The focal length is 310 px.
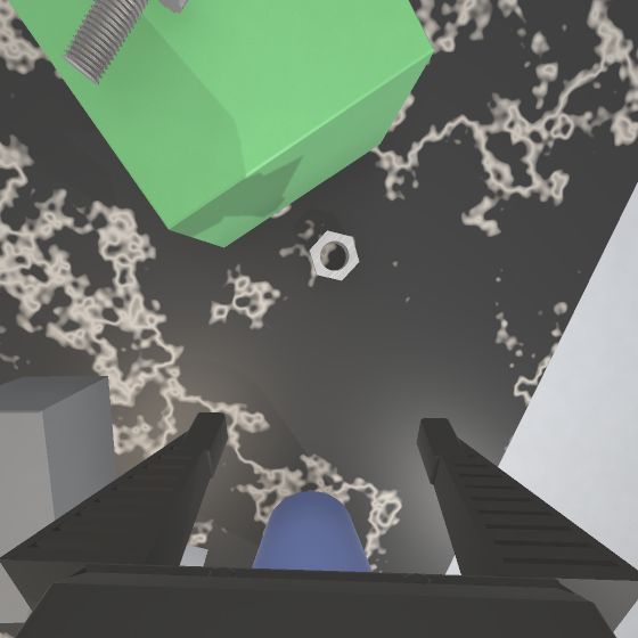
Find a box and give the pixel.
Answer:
[240, 98]

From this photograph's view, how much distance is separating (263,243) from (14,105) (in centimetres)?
15.5

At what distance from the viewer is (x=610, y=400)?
3.292 ft

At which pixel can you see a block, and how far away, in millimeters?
[49, 460], 153 millimeters

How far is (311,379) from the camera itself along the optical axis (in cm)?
20.5

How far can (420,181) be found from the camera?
19.0 cm

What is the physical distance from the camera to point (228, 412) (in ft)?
0.675

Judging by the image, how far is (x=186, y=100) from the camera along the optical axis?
0.348ft

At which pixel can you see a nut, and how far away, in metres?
(350, 253), 0.181 metres

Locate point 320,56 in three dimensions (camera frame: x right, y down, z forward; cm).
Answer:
(0.1, -8.9, 10.6)

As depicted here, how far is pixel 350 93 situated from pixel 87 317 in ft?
0.628

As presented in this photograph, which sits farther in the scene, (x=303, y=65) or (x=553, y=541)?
(x=303, y=65)

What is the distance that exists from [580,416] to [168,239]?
1291mm

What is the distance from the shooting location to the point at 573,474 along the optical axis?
1.036 m

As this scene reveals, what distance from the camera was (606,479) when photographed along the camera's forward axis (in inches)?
41.09

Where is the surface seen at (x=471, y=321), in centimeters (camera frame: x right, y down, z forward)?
(9.9, 0.2, 20.4)

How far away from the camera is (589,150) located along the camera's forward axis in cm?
19.2

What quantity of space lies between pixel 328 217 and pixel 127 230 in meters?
0.121

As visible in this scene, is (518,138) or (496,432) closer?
(518,138)
